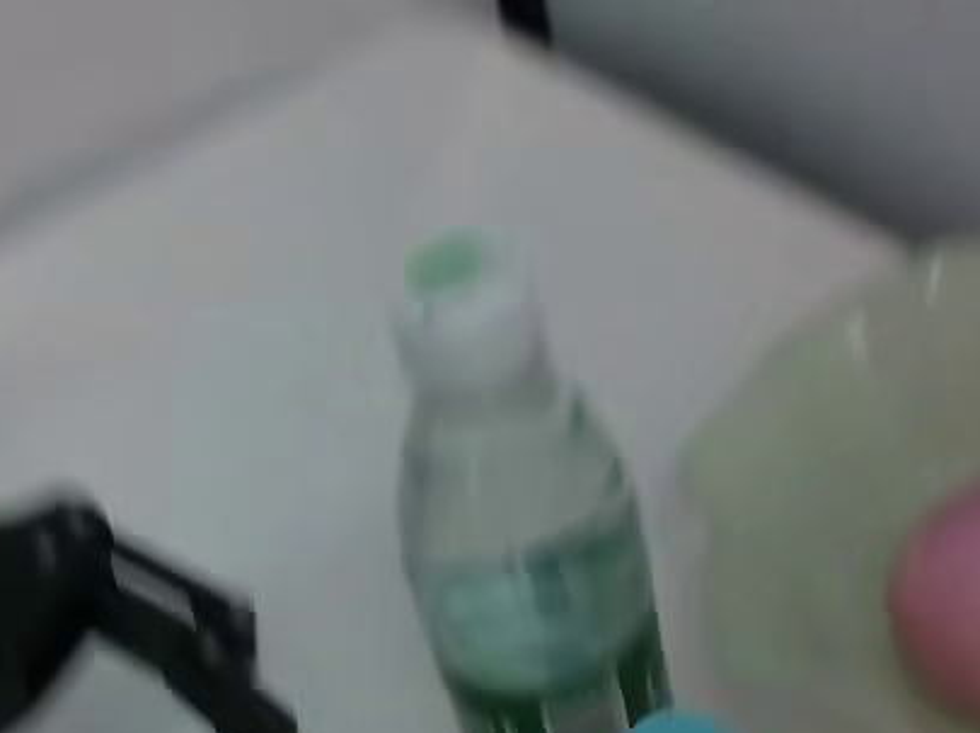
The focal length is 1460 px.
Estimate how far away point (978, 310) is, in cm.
46.4
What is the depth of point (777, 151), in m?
0.654
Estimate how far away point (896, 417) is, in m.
0.467
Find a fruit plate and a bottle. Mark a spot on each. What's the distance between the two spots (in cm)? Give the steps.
Fruit plate: pixel (952, 373), depth ~ 46.8 cm
Bottle: pixel (523, 538), depth ~ 33.7 cm
Difference in the image plane ~ 16.1 cm
Depth difference = 46.8 - 33.7 = 13.1 cm
Distance = sqrt(difference in the image plane**2 + depth difference**2) = sqrt(16.1**2 + 13.1**2) = 20.8 cm
